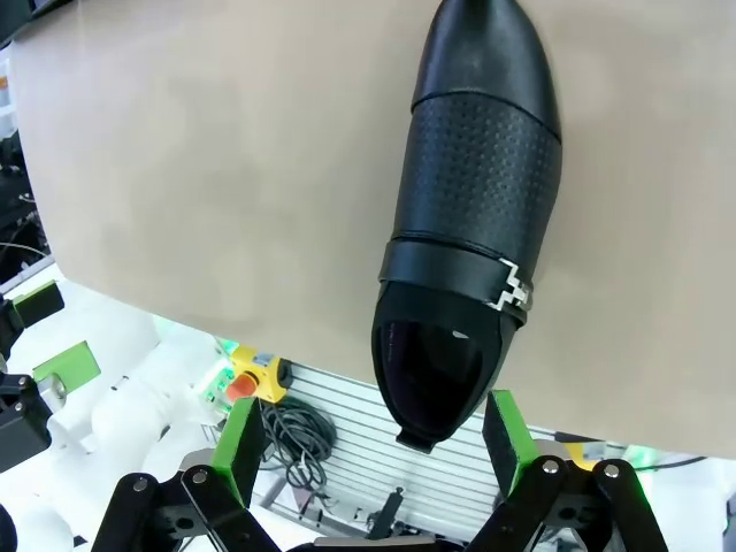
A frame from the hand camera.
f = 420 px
What's the distance between the spot at 451,182 and the spot at 436,432? Use centimetres. A rough figure will do. -> 15 centimetres.
What's the camera's distance to the spot at 436,432? Use centimetres. A rough figure will do. -> 24 centimetres.
How far does the spot at 92,46 sit from the spot at 63,156? Use centimetres. A rough figure will do. -> 17 centimetres.
Looking at this photo, is the spot at 68,375 or the spot at 63,156 farther from where the picture was taken? -> The spot at 63,156.
I'd like to know which is nearer the camera: the spot at 201,245 or the spot at 248,383. -> The spot at 201,245.
Roughly how far is the spot at 68,375 from the spot at 248,383 in the actual scene? Use centimetres. A rough figure will do. -> 42 centimetres.
Now determine: the spot at 451,182 or the spot at 92,46, which is farther from the camera? -> The spot at 92,46.
